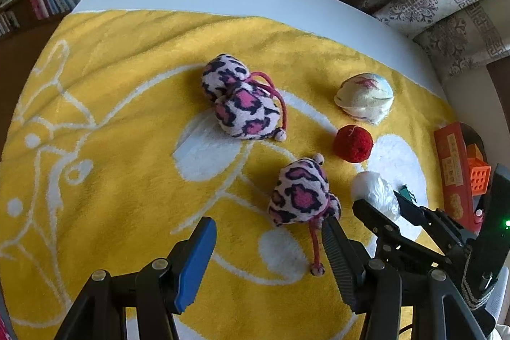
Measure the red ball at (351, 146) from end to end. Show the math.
Actual size ≈ 3.6 cm
Edge pixels: (347, 161), (359, 126)
Size in pixels = √((359 - 347)² + (161 - 126)²) = 37 px
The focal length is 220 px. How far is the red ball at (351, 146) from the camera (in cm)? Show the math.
Depth = focal length · actual size / size in pixels = 220 · 3.6 / 37 = 21.4 cm
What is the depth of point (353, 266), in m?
0.077
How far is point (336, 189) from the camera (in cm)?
21.8
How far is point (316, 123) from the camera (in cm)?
23.0
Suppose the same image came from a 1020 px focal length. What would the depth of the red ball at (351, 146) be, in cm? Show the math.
Depth = focal length · actual size / size in pixels = 1020 · 3.6 / 37 = 99.2 cm
